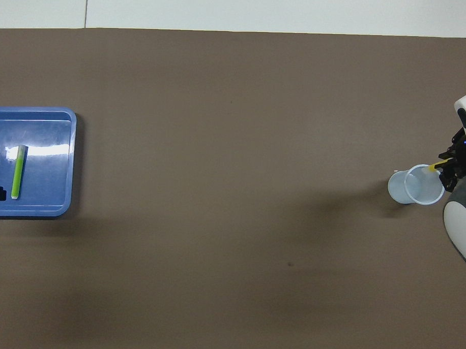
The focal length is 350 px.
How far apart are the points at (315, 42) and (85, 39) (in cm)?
61.2
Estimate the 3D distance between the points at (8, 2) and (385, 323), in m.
1.27
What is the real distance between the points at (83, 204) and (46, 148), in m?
0.17
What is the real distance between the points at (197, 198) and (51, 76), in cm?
49.5
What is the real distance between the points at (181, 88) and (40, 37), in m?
0.40
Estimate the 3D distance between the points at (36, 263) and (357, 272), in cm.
77.5
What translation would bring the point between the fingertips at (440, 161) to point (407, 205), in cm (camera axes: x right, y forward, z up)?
3.2, 19.1, -10.7
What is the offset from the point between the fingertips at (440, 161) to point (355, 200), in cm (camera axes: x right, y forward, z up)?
-9.5, 20.0, -9.6
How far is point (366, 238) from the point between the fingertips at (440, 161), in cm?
27.0
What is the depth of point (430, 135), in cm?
89.6
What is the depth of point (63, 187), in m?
0.86
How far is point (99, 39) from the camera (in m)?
0.93
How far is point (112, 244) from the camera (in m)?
0.85
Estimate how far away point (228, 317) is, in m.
0.83
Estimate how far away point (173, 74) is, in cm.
92.1
